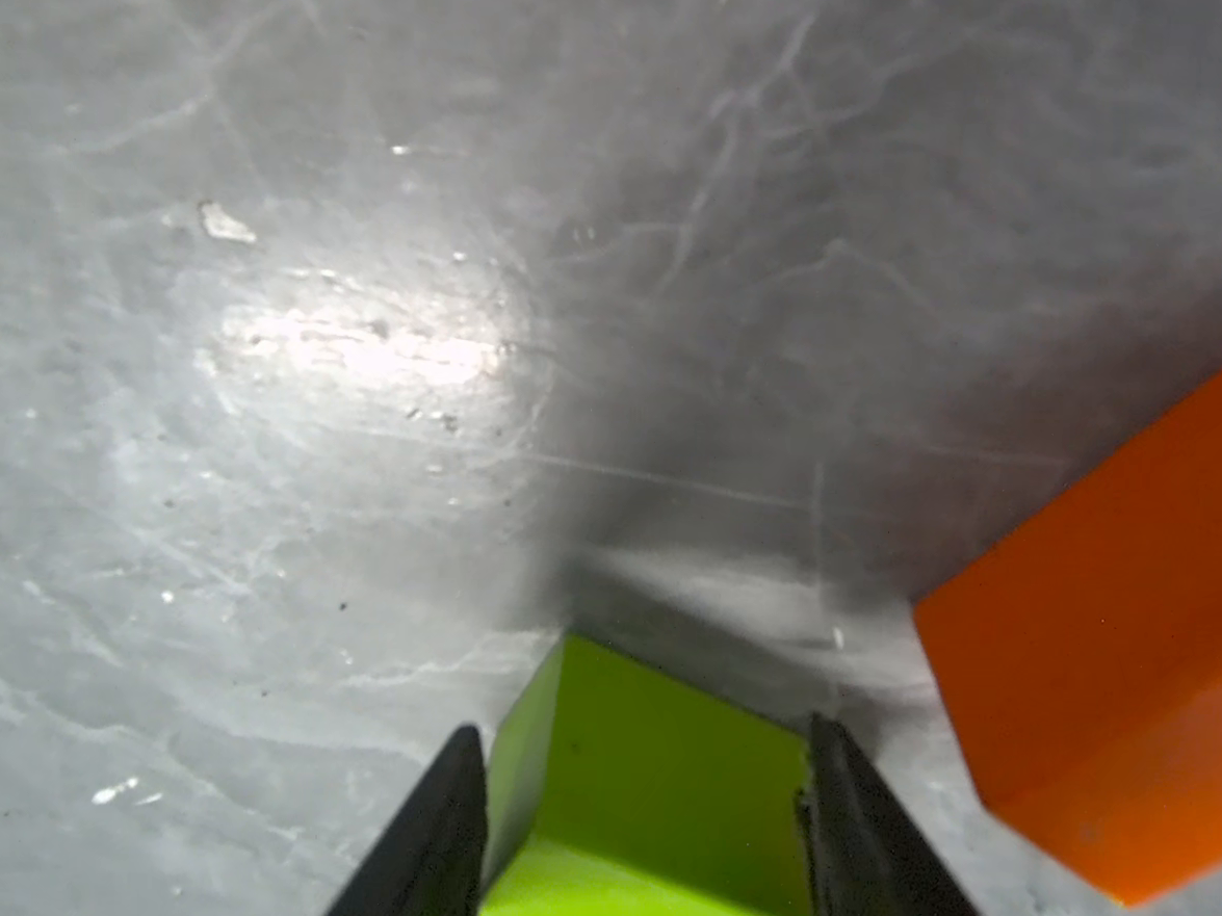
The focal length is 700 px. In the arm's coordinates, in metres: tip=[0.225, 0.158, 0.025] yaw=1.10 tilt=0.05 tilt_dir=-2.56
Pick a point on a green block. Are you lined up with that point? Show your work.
Green block: at (648, 898)
Going straight down, the gripper lands at: (618, 769)
Error right in the image ~ 0.005 m
Error up in the image ~ -0.009 m
Image right, in the arm's axes = (cos(yaw), sin(yaw)) = (cos(1.10), sin(1.10)) = (0.454, 0.891)
Image up, in the arm's axes = (-sin(yaw), cos(yaw)) = (-0.891, 0.454)
Move = error right * image right + error up * image up = 0.005 * (0.454, 0.891) + (-0.009) * (-0.891, 0.454) = (0.010, 0.000) m
New position = tip + move = (0.225, 0.158) + (0.010, 0.000) = (0.235, 0.158) m
Length of the move = sqrt(0.010**2 + 0.000**2) = 0.010 m
Lined up (within 0.02 m)? 0.010 < 0.02, so yes
